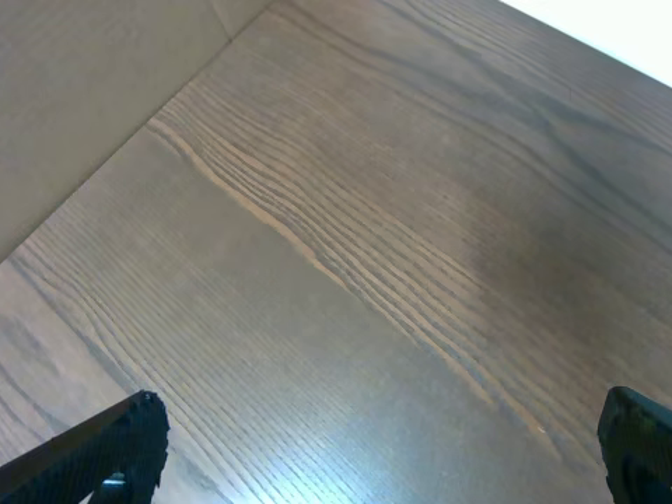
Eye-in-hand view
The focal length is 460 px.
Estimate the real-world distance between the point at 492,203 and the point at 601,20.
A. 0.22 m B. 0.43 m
A
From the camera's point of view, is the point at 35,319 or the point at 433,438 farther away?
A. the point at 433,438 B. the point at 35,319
B
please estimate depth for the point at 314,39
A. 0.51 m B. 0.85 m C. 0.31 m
A
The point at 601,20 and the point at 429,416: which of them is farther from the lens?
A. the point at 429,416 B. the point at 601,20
B
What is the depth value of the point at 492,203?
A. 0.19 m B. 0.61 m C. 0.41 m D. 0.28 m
C
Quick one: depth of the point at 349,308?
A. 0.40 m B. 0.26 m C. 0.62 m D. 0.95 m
A
